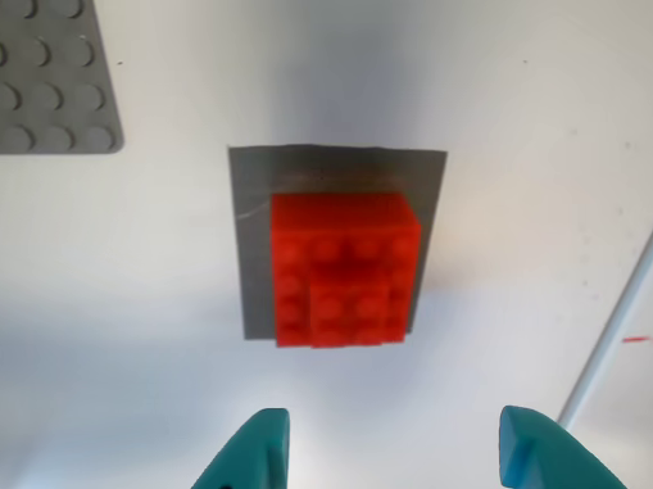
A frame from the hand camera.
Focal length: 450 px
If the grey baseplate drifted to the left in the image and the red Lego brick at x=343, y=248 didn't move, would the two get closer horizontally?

no

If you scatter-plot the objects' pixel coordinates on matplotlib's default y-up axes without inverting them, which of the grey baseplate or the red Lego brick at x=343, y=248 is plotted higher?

the red Lego brick

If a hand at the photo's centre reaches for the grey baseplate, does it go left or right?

left

